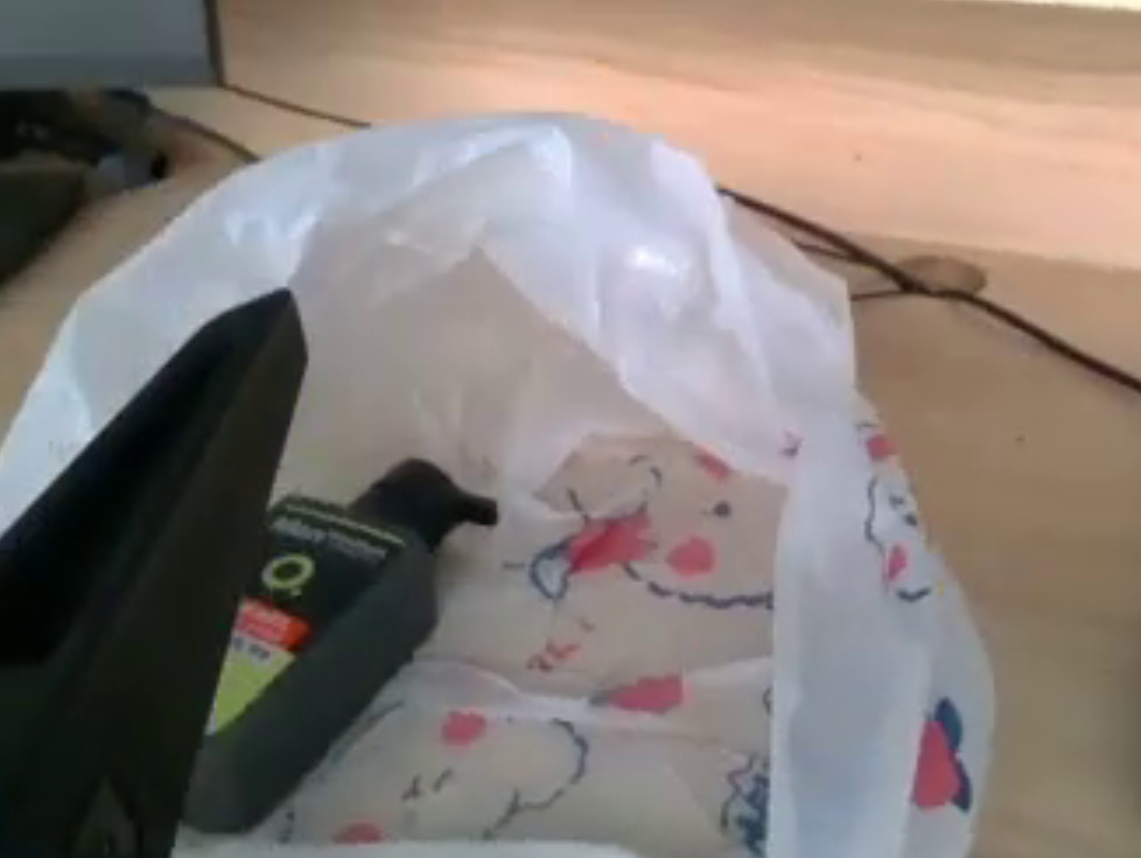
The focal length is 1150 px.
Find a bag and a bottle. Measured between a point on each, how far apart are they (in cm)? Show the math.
Bag: pixel (670, 751), depth ≈ 33.9 cm
Bottle: pixel (341, 600), depth ≈ 35.0 cm
Offset across the image ≈ 10.9 cm
Depth offset = 35.0 − 33.9 = 1.1 cm
Total distance = √(offset across the image² + depth offset²) = √(10.9² + 1.1²) = 11.0 cm
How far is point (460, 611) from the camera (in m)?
0.392
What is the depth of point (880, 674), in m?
0.288
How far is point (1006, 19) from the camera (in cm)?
53.7
